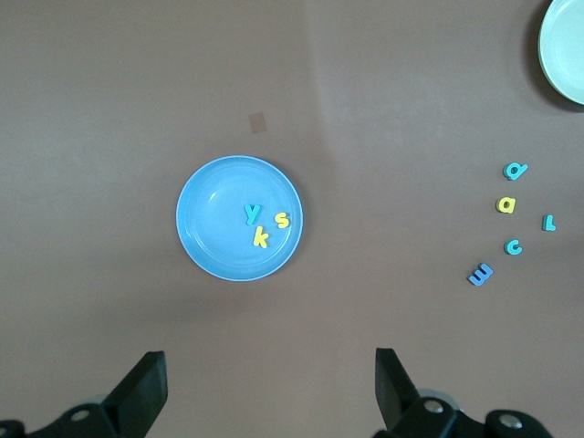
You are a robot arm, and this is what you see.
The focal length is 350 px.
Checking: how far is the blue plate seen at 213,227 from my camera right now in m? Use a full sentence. The blue plate seen at 213,227 appears at a camera distance of 0.571 m.
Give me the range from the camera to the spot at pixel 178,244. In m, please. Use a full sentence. The camera sees the spot at pixel 178,244 at a depth of 0.581 m.
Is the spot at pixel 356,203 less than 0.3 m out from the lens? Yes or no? no
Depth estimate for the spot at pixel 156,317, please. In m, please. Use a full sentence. From the lens, the spot at pixel 156,317 is about 0.599 m away.
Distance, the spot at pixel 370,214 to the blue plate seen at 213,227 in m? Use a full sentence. A straight line from the spot at pixel 370,214 to the blue plate seen at 213,227 would be 0.253 m long.
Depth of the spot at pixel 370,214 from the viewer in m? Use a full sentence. The z-distance from the camera to the spot at pixel 370,214 is 0.573 m.
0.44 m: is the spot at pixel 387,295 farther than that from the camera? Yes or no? yes
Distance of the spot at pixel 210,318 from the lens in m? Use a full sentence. In this image, the depth of the spot at pixel 210,318 is roughly 0.599 m.
